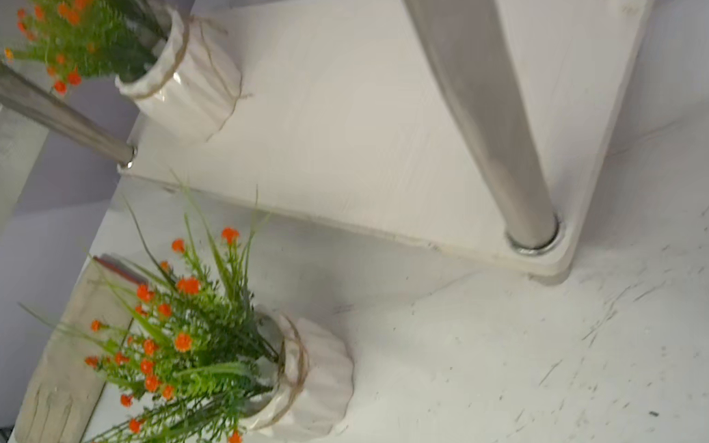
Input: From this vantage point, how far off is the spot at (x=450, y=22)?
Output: Roughly 5.5in from the viewpoint.
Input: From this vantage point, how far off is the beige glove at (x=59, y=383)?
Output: Roughly 20.8in from the viewpoint.
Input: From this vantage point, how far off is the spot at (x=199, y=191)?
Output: Roughly 17.6in from the viewpoint.
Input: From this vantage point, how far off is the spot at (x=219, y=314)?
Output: Roughly 9.9in from the viewpoint.
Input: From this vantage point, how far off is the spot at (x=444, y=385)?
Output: Roughly 12.7in from the viewpoint.
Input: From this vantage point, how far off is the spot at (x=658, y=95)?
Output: Roughly 13.2in from the viewpoint.
